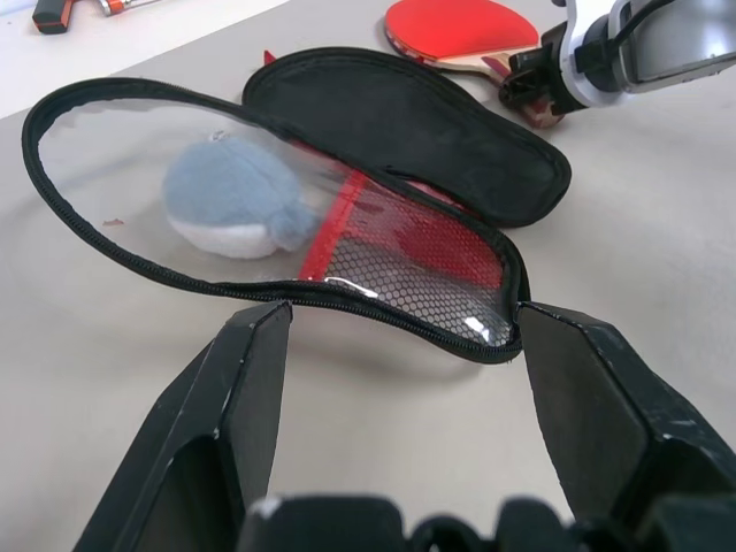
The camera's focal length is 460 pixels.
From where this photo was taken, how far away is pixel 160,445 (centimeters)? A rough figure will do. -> 6 centimeters
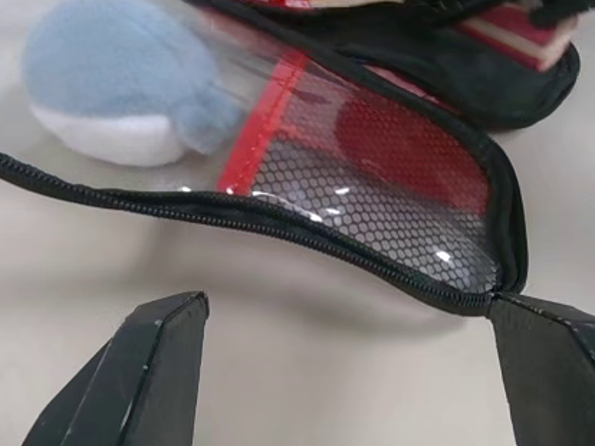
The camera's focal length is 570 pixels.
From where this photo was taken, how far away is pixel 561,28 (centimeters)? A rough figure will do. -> 24 centimeters
